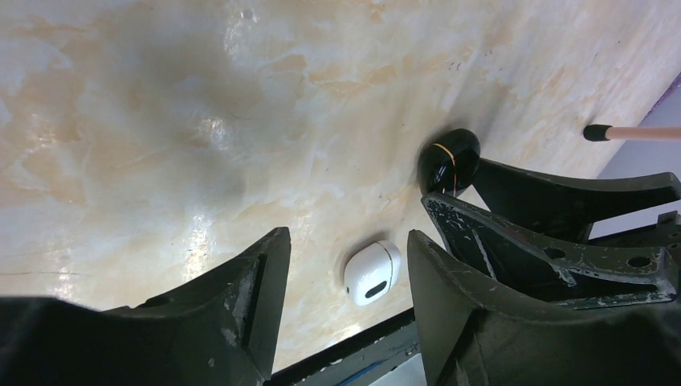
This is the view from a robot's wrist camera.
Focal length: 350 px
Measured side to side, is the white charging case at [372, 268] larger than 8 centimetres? no
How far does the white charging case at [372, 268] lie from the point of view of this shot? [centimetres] 23.5
